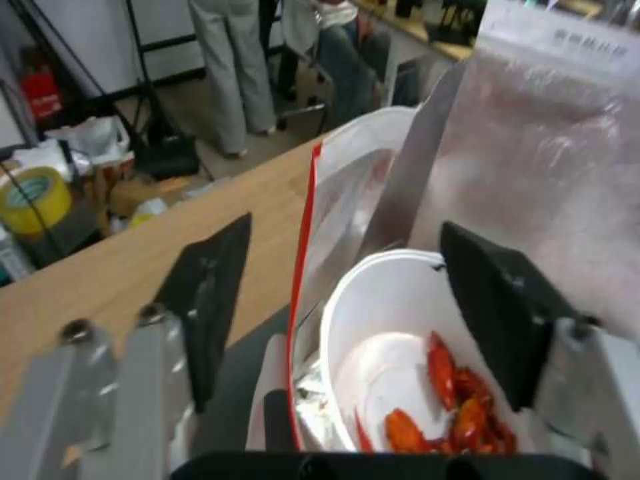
From where the picture was taken, the surface at <111, 90> is about 231 cm away.
From where the picture was taken, the surface at <460, 115> is about 34 cm away.
From where the picture was taken, the surface at <128, 79> is about 233 cm away.
From where the picture was taken, the surface at <143, 259> is about 53 cm away.
From where the picture was taken, the surface at <11, 309> is about 46 cm away.
From where the picture was taken, the surface at <459, 33> is about 126 cm away.
